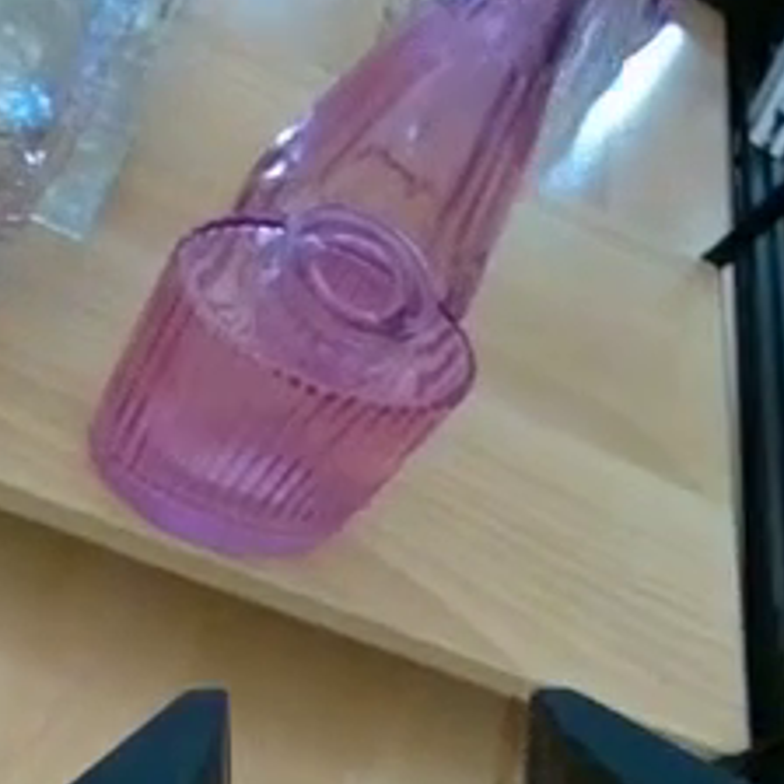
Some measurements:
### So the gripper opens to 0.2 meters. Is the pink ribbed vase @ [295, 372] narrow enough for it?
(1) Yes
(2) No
1

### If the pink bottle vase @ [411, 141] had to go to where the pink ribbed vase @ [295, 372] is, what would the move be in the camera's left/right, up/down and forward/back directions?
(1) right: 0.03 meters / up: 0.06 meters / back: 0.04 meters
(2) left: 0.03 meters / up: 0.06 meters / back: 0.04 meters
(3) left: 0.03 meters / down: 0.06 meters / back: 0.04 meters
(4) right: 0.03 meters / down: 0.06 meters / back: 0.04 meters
3

